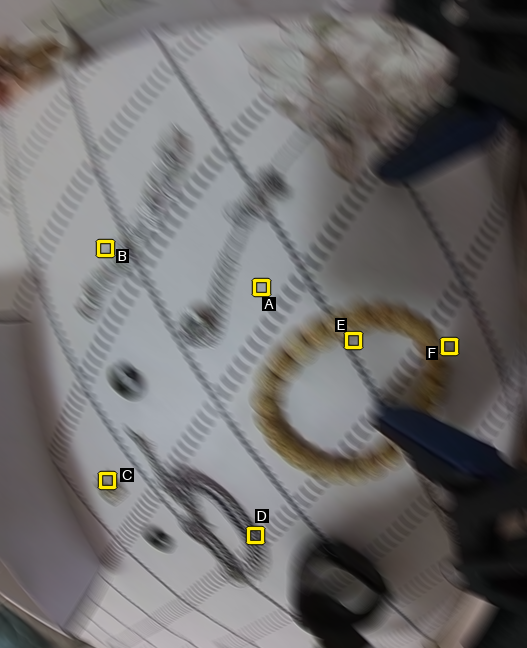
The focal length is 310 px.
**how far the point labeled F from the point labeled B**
Around 157 mm.

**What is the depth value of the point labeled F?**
Around 116 mm.

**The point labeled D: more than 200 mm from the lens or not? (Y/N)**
N.

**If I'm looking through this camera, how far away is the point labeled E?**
Around 120 mm.

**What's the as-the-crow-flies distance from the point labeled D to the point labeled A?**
Around 121 mm.

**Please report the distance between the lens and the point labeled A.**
Around 121 mm.

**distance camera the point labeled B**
Around 126 mm.

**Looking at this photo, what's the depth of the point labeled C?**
Around 138 mm.

